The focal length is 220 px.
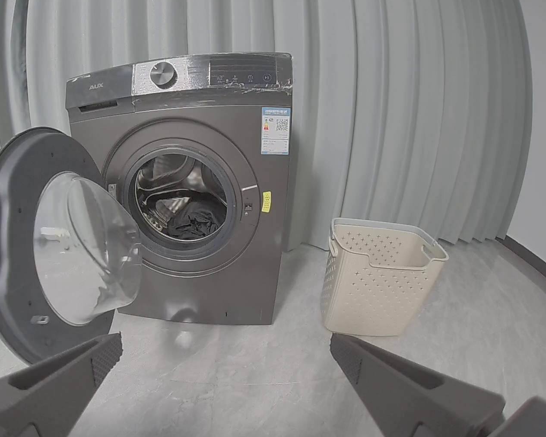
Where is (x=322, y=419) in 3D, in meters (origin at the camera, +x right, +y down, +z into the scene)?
(0.166, 0.539, 0.490)

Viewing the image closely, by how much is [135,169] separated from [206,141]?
0.675 ft

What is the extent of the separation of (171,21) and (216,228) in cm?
96.1

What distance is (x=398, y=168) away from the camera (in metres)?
1.199

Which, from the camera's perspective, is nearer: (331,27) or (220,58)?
(220,58)

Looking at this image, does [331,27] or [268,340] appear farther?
[331,27]

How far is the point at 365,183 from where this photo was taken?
3.973 feet

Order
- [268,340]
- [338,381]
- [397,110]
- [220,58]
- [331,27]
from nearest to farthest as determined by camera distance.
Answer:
[220,58] < [338,381] < [268,340] < [331,27] < [397,110]

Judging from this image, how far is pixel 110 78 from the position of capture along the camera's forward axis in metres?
0.401

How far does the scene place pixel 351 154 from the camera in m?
1.163

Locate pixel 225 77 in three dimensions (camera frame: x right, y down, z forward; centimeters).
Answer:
(-9.4, -31.9, 44.8)

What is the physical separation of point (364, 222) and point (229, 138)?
2.052ft

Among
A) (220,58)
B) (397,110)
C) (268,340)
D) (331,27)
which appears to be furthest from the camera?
(397,110)

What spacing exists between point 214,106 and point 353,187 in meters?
0.947

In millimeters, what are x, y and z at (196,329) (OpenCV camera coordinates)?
(-263, 407, 727)

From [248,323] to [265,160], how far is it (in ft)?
1.863

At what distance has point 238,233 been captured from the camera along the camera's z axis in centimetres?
61.5

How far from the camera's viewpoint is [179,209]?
850 mm

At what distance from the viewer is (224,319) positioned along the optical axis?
739 mm

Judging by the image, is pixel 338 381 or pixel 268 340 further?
pixel 268 340

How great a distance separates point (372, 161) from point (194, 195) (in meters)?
0.927

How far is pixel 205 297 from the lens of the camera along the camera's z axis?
689 mm

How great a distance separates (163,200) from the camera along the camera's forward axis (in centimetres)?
84.1
